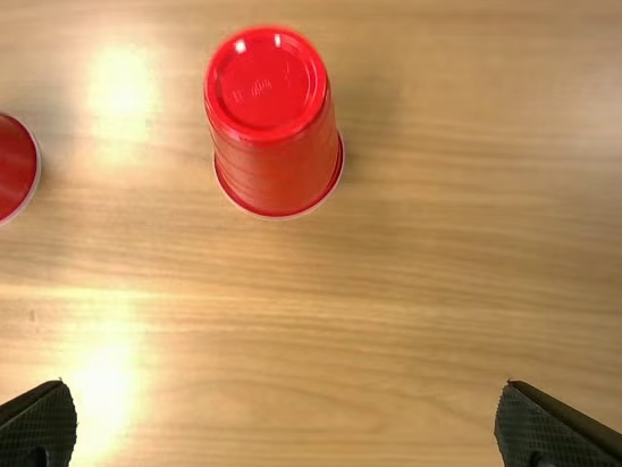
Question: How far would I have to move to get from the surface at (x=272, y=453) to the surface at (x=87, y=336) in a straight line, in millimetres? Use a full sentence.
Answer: As the crow flies, the surface at (x=272, y=453) to the surface at (x=87, y=336) is 157 millimetres.

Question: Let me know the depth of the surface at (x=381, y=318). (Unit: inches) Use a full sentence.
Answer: Along the camera's viewing axis, the surface at (x=381, y=318) is 12.4 inches out.

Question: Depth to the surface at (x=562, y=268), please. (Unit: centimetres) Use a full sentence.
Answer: The depth of the surface at (x=562, y=268) is 32.2 centimetres.

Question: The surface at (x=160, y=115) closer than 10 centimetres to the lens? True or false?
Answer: false

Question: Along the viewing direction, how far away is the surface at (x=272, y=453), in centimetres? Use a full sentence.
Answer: The depth of the surface at (x=272, y=453) is 29.9 centimetres.

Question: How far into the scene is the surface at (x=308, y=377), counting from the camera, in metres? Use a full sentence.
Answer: The surface at (x=308, y=377) sits 0.307 metres from the camera.

